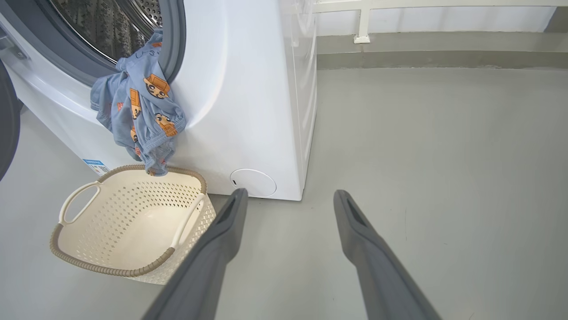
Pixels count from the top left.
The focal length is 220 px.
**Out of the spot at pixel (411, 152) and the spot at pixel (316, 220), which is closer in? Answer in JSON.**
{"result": "spot at pixel (316, 220)"}

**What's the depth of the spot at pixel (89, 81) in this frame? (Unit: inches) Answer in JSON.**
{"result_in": 15}

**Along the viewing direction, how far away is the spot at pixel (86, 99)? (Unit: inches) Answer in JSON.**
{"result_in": 16}

